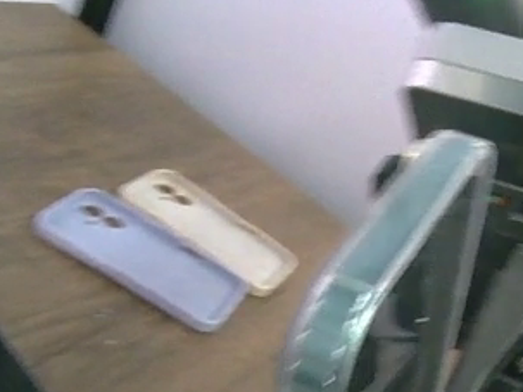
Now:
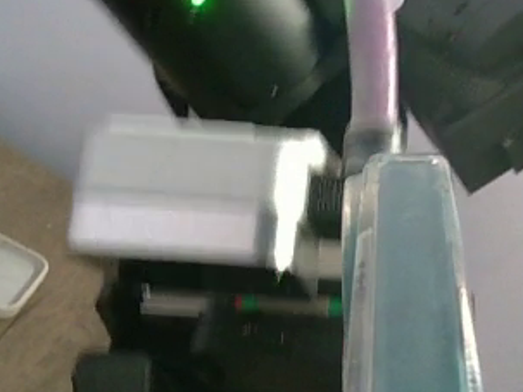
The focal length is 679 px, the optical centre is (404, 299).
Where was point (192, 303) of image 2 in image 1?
hidden
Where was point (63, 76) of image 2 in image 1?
[323, 115]
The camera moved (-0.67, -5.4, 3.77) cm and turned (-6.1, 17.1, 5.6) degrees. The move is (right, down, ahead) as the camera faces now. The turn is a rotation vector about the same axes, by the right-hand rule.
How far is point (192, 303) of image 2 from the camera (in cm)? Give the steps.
Same point in image 1: hidden, so can't triangulate
Estimated depth ≈ 18.6 cm
